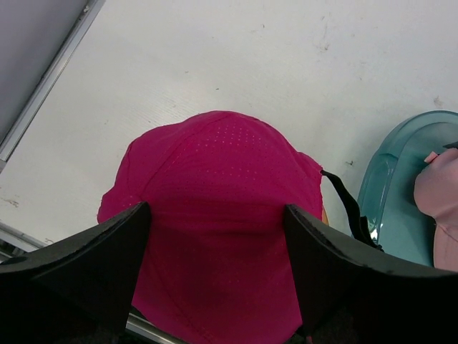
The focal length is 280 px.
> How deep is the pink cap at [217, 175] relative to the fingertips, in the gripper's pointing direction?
The pink cap at [217, 175]: 1.4 cm.
